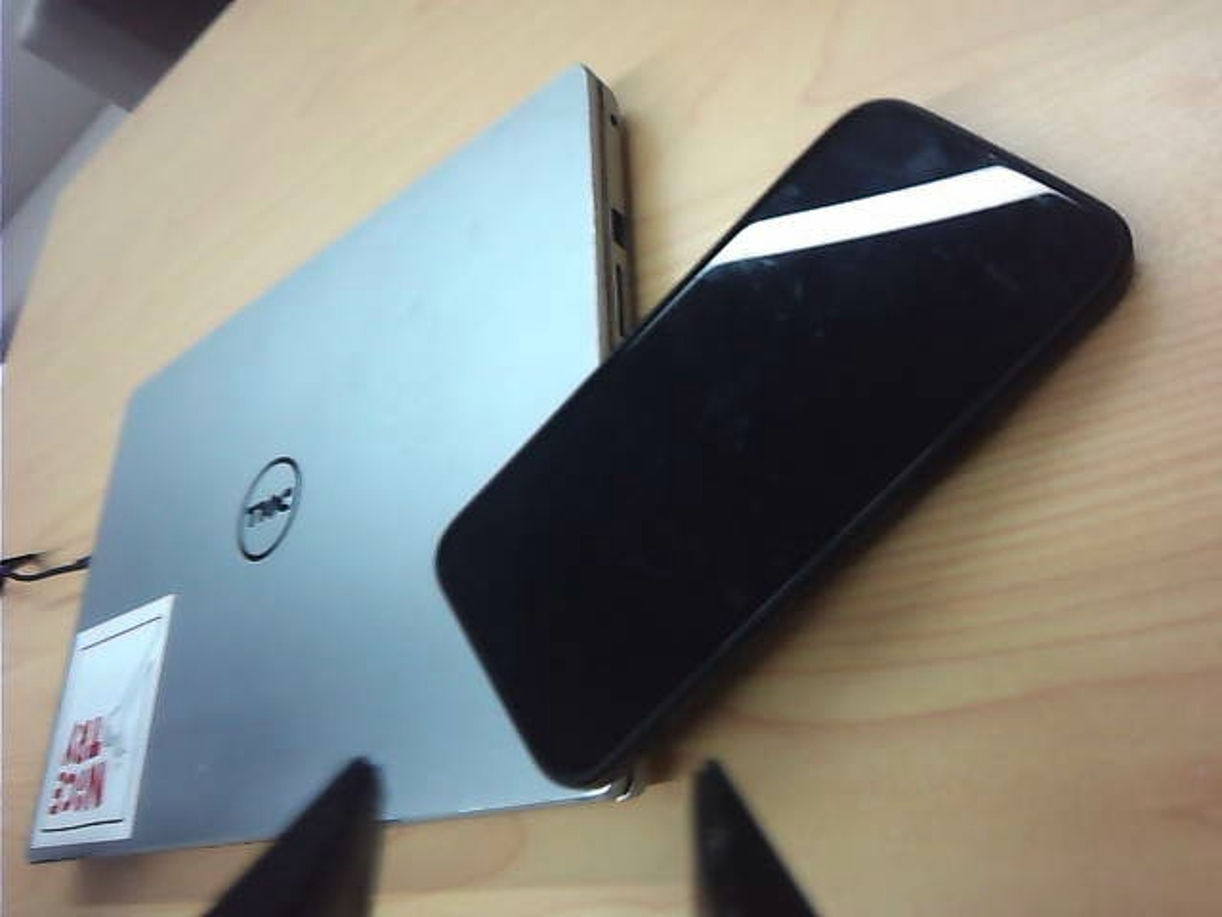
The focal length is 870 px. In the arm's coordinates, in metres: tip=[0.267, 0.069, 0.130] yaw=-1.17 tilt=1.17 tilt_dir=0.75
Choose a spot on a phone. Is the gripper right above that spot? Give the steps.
Phone: pixel (783, 423)
Where the gripper would land: (906, 857)
Error right in the picture ~ -0.005 m
Error up in the picture ~ 0.083 m
Picture right, in the arm's axes = (cos(yaw), sin(yaw)) = (cos(-1.17), sin(-1.17)) = (0.390, -0.921)
Picture up, in the arm's axes = (-sin(yaw), cos(yaw)) = (0.921, 0.390)
Move = error right * picture right + error up * picture up = -0.005 * (0.390, -0.921) + 0.083 * (0.921, 0.390) = (0.074, 0.037) m
Target = tip + move = (0.267, 0.069) + (0.074, 0.037) = (0.341, 0.106) m
Length of the move = sqrt(0.074**2 + 0.037**2) = 0.083 m
Lined up (within 0.02 m)? 0.083 >= 0.02, so no
